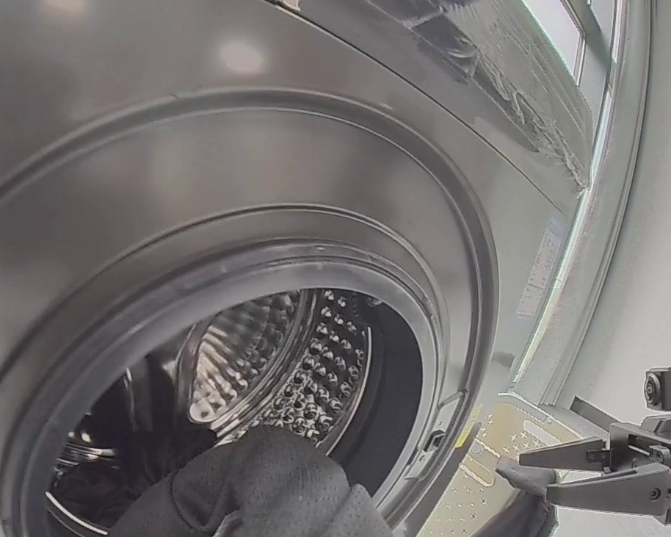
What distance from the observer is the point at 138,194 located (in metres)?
0.126

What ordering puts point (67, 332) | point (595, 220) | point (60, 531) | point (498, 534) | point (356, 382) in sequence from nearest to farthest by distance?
point (67, 332) < point (60, 531) < point (356, 382) < point (498, 534) < point (595, 220)

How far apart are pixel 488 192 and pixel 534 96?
0.080 metres

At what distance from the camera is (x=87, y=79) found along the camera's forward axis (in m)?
0.099

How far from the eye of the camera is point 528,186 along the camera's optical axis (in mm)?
291

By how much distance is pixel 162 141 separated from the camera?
4.89 inches

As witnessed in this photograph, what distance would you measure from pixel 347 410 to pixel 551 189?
28.6 cm

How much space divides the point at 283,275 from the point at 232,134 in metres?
0.066

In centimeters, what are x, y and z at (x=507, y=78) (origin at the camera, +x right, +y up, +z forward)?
(11.0, 11.8, 22.2)

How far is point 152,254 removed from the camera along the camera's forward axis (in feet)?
0.450

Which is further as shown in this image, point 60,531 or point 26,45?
point 60,531

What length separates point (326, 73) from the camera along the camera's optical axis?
6.03 inches

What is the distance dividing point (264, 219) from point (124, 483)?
360mm

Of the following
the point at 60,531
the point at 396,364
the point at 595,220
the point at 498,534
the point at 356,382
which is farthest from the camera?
the point at 595,220

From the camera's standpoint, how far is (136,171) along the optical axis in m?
0.122

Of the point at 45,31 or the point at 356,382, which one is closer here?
the point at 45,31

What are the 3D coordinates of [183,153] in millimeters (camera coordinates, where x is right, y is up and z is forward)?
(-55, 44, 132)

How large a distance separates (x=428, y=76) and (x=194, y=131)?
0.405 feet

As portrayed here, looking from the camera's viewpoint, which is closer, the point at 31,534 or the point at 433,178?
the point at 31,534

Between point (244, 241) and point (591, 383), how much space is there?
2470 millimetres

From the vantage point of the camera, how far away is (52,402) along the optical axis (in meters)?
0.120

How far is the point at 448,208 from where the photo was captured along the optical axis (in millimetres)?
242

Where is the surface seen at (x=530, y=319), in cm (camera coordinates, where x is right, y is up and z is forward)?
(20.8, -4.9, 38.8)
